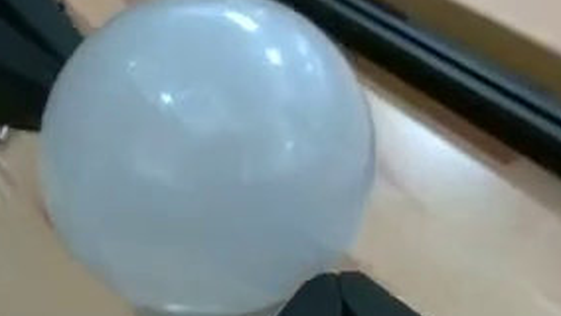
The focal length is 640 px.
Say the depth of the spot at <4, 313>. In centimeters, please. Depth: 25.0 cm.
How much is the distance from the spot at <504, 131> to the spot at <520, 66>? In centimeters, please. Around 8.0 cm.
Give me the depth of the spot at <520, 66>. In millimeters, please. That's 372 mm.
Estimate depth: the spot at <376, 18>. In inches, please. Looks like 14.8 in.
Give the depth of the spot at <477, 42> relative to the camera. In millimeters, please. It's about 392 mm away.
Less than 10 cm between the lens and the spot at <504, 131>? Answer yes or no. no
